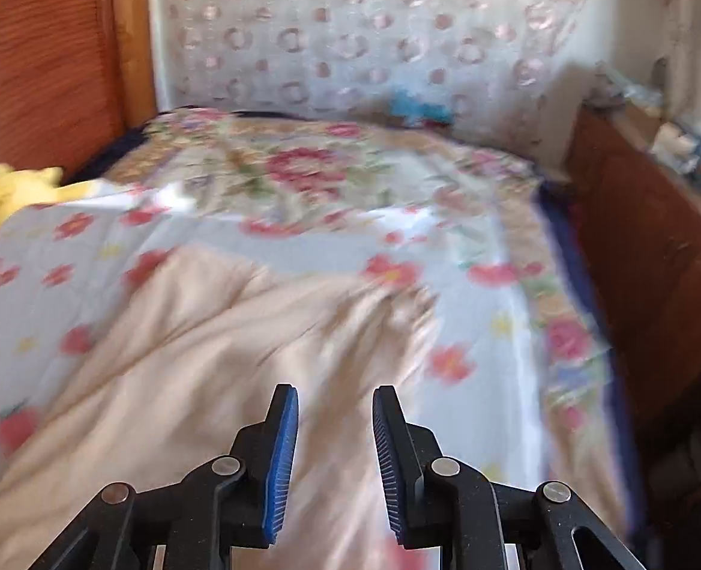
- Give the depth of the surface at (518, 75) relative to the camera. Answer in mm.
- It's 1513 mm away.
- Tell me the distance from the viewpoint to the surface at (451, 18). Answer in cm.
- 141.5 cm from the camera.
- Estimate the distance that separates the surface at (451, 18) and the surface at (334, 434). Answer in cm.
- Close to 189.5 cm.
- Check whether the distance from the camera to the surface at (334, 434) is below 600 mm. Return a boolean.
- True
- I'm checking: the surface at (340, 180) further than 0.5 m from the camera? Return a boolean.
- True
